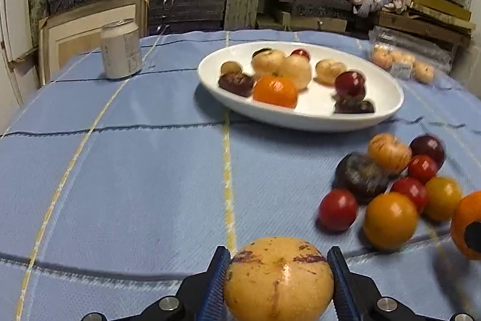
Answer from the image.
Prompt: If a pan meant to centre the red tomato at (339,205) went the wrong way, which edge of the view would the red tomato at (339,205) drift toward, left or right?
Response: Right.

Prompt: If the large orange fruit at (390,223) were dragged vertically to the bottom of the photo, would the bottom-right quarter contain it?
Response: Yes.

